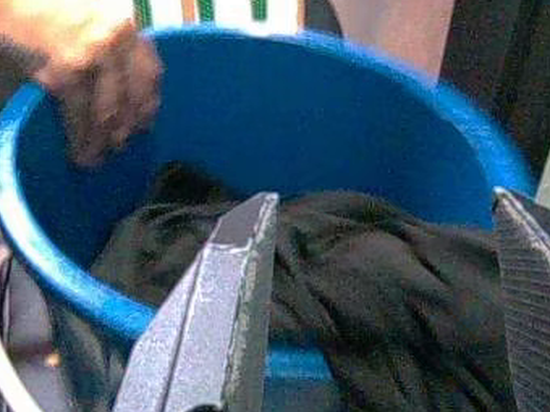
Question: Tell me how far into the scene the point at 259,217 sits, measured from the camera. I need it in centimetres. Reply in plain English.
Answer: Its depth is about 10.0 cm.

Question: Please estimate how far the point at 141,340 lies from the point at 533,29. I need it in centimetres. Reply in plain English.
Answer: Around 52.7 cm, point to point.

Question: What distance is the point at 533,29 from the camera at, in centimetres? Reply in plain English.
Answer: It's roughly 52.5 cm from the lens.

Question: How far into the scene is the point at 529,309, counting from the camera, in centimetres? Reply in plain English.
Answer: The camera is 9.0 cm from the point at 529,309.

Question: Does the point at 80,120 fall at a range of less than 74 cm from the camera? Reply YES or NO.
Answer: YES.

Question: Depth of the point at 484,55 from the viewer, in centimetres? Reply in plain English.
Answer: The depth is 56.6 cm.

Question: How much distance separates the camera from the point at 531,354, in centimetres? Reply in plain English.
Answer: The depth is 8.9 cm.

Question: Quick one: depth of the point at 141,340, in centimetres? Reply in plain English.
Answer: That's 8.0 cm.

